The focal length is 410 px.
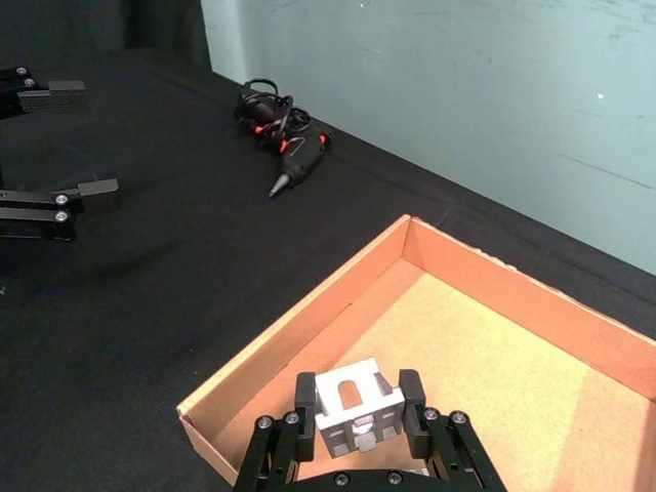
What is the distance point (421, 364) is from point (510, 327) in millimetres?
75

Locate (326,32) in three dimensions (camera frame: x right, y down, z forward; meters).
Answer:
(-0.001, -0.411, 0.767)

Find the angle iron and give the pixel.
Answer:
(356, 405)

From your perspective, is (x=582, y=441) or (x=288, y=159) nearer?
(x=582, y=441)

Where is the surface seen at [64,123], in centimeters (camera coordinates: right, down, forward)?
(-29.3, -13.8, 44.6)

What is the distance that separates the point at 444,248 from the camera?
29.1 centimetres

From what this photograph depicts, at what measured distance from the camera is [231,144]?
1.427ft

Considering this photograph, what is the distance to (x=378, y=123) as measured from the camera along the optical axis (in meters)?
0.786

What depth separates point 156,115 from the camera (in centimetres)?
47.2

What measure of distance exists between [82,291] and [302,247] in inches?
6.27

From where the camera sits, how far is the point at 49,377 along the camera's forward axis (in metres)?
0.227

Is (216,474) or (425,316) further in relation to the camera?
(425,316)

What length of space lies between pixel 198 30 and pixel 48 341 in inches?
29.11

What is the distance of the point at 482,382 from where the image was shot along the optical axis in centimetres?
24.4

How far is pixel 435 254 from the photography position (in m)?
0.298

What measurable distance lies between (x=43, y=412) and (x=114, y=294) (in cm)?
8.3

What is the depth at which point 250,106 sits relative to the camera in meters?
0.416

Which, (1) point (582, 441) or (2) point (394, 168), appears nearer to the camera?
(1) point (582, 441)
